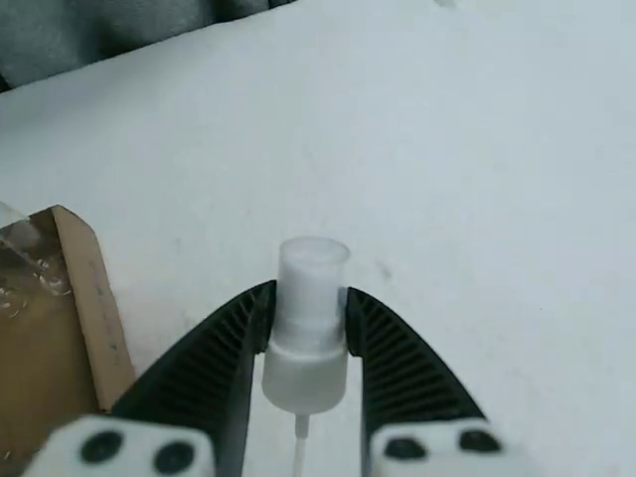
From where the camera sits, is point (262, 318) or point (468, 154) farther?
point (468, 154)

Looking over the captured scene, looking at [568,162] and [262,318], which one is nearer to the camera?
[262,318]

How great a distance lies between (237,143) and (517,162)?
0.787ft

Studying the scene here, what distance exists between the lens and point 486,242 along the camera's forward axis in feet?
1.125

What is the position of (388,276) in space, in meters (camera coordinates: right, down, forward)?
(0.046, 0.029, 0.337)

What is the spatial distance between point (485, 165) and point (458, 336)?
14.7 centimetres

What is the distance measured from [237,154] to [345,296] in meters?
0.285

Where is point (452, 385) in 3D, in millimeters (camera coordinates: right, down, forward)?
(26, 31, 95)

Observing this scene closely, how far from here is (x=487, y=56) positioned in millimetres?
426

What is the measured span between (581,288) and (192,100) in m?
0.364

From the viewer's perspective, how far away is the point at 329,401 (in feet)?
0.460

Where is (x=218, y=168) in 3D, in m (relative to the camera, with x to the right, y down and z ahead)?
(-0.095, -0.061, 0.390)

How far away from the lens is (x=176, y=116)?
0.415 meters

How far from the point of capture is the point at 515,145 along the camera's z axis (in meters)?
0.380

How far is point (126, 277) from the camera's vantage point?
13.95 inches

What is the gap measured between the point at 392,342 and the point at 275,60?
15.14 inches

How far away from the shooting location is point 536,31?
17.46 inches

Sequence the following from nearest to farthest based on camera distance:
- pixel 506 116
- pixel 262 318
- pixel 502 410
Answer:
pixel 262 318
pixel 502 410
pixel 506 116

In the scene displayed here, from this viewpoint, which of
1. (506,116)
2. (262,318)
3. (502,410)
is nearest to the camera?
(262,318)

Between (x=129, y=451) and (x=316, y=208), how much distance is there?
302 mm

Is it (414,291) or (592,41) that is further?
(592,41)

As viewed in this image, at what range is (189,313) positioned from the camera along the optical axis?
1.113 ft

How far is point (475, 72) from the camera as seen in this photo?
41.8 cm
